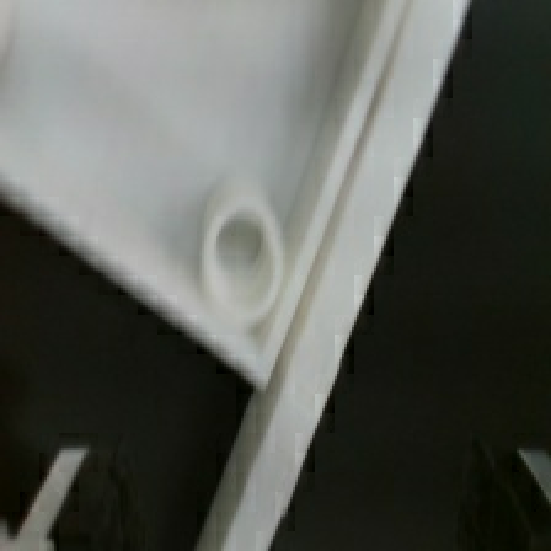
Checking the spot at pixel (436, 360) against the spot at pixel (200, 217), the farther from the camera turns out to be the spot at pixel (436, 360).
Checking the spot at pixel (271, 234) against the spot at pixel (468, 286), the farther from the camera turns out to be the spot at pixel (468, 286).
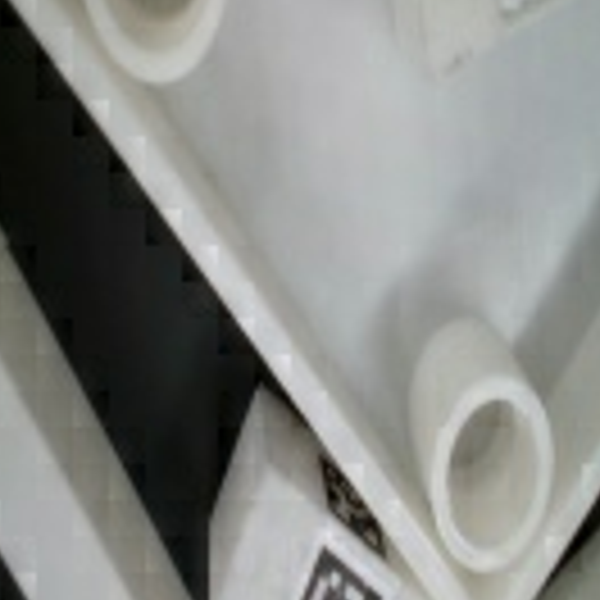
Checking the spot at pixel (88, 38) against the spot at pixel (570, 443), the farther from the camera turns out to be the spot at pixel (570, 443).
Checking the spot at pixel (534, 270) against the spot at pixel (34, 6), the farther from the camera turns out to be the spot at pixel (534, 270).
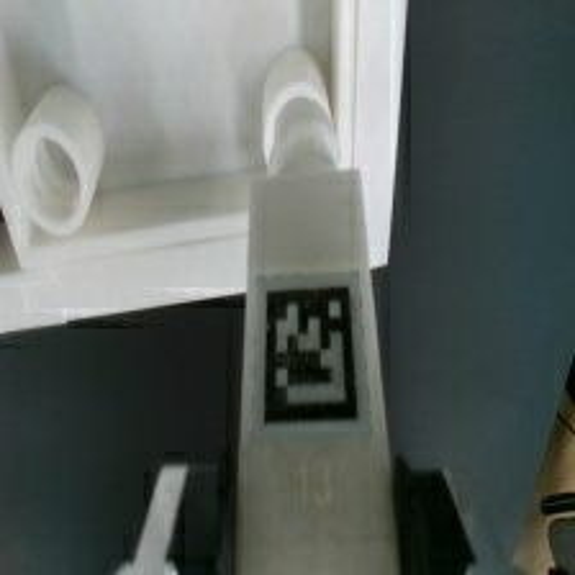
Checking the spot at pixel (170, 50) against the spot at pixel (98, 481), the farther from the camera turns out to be the spot at pixel (98, 481).
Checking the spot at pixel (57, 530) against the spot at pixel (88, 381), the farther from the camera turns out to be the spot at pixel (57, 530).
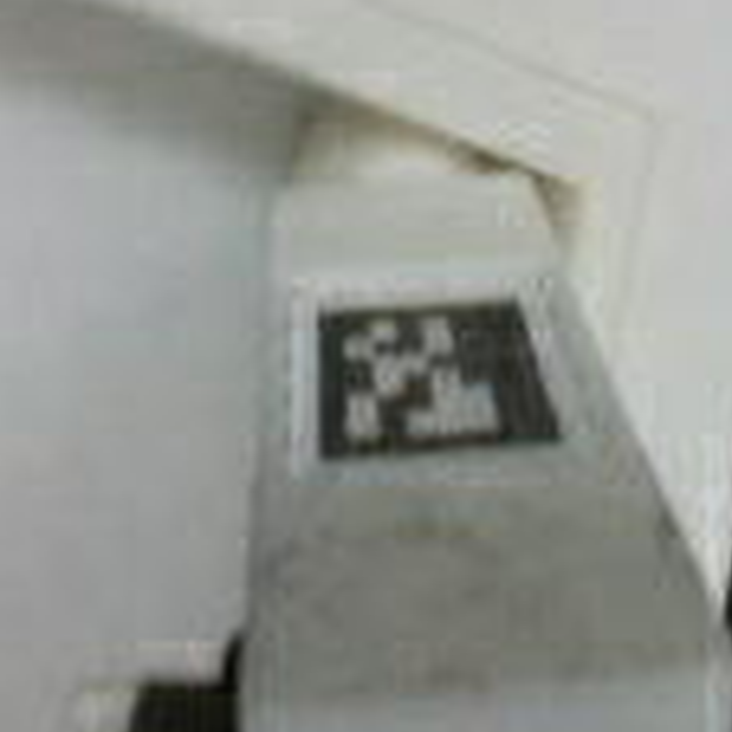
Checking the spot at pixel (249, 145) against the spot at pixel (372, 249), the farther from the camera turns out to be the spot at pixel (249, 145).
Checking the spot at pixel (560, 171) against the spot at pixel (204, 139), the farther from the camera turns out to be the spot at pixel (204, 139).
